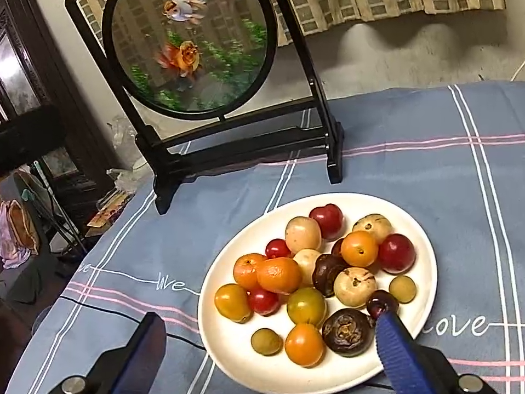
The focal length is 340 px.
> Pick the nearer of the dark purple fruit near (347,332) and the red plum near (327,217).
It's the dark purple fruit.
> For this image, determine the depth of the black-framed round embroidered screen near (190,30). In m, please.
Around 0.441 m.
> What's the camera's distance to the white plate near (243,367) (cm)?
Somewhere near 30.8 cm.
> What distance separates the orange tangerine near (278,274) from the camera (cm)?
Close to 32.3 cm.
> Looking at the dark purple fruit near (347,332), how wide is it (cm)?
My estimate is 4.4 cm.
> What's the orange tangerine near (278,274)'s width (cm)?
Best guess: 4.5 cm.
